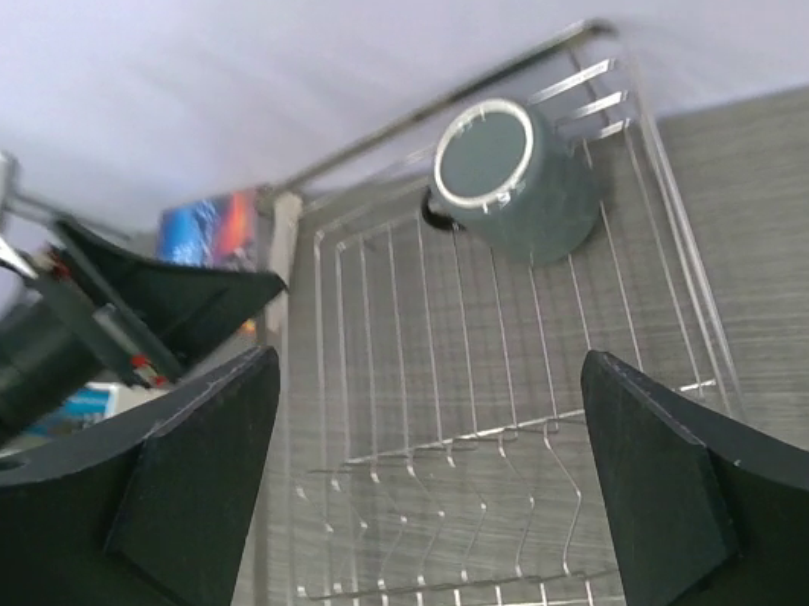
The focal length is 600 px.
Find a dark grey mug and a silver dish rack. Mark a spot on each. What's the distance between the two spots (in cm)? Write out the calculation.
Dark grey mug: pixel (509, 183), depth ≈ 35.0 cm
Silver dish rack: pixel (445, 533), depth ≈ 43.4 cm
Gap across the image ≈ 24.3 cm
Depth gap = 43.4 - 35.0 = 8.4 cm
Distance = sqrt(gap across the image^2 + depth gap^2) = sqrt(24.3^2 + 8.4^2) = 25.7 cm
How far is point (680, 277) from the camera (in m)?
0.40
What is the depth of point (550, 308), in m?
0.44
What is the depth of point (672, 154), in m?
0.42
